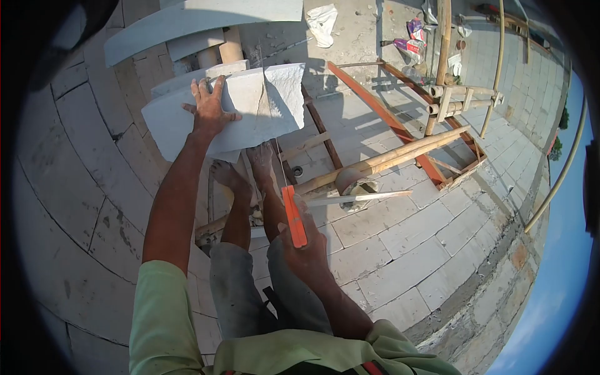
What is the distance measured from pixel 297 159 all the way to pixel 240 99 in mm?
1205

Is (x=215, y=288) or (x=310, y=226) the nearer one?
(x=310, y=226)

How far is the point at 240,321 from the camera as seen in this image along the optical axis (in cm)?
36.5

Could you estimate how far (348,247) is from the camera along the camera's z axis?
107.8 centimetres

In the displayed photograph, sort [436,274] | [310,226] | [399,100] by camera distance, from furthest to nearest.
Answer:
[399,100] → [436,274] → [310,226]

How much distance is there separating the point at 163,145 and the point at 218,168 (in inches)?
10.76

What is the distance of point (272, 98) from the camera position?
0.44 metres

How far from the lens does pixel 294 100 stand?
485 millimetres

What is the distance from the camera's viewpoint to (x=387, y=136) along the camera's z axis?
5.900 ft

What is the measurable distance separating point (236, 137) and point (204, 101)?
14.5cm

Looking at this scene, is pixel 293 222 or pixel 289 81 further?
pixel 289 81

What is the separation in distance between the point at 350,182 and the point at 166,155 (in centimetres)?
85.1

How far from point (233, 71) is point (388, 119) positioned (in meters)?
1.50

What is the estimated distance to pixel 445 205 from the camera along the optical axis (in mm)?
1153

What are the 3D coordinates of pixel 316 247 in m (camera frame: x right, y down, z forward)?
(0.016, 0.093, 0.290)

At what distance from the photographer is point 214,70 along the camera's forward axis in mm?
392

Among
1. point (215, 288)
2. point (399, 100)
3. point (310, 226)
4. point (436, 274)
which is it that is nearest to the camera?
point (310, 226)

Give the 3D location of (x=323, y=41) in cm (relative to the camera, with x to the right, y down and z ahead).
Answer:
(21.8, -185.4, 188.8)

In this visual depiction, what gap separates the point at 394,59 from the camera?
2503 millimetres

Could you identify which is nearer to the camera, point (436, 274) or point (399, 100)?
point (436, 274)

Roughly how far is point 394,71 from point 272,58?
5.427 ft

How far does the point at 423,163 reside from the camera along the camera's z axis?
1360 mm

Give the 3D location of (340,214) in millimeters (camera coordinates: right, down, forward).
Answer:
(232, 180, 1266)
